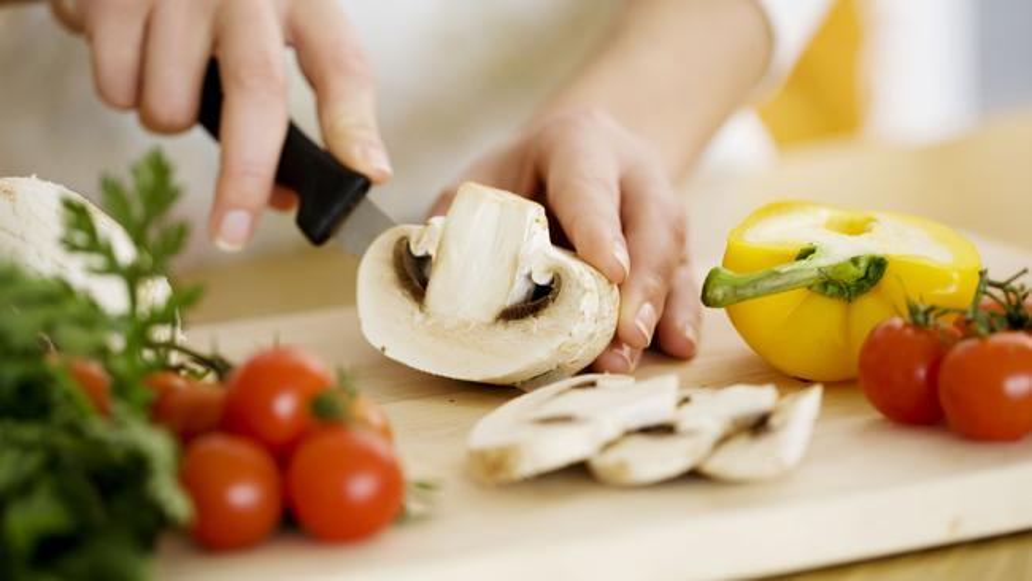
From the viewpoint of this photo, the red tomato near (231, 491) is 52.5 centimeters away.
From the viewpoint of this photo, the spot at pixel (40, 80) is 92.3 centimeters away.
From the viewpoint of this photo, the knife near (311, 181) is 70.1 centimeters away.
